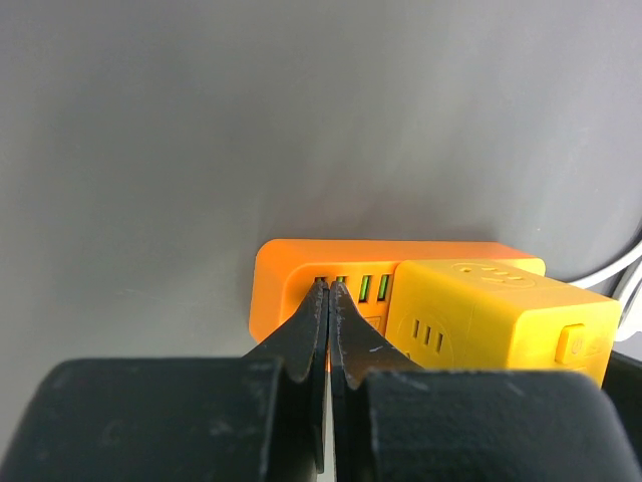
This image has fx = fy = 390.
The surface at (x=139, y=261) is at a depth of 14.5 cm.
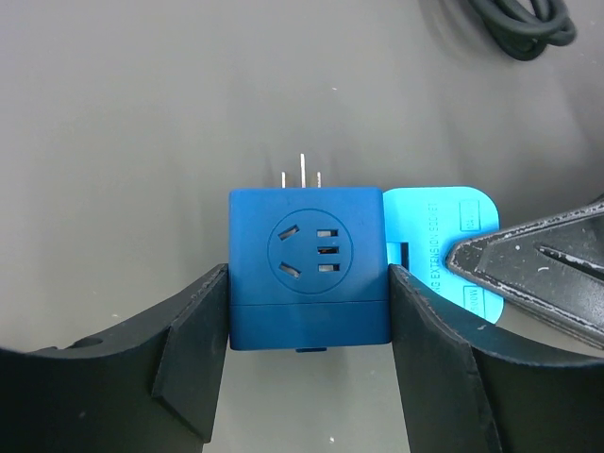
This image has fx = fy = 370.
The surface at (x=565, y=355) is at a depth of 6.4 cm.
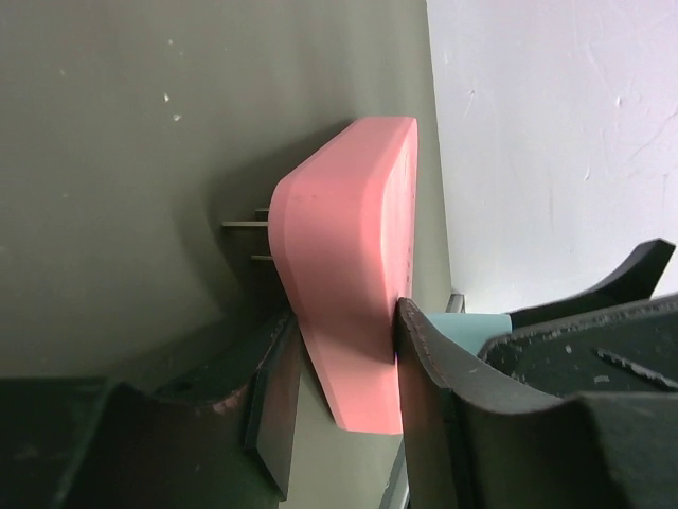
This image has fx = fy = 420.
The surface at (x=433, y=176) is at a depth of 39.9 cm.
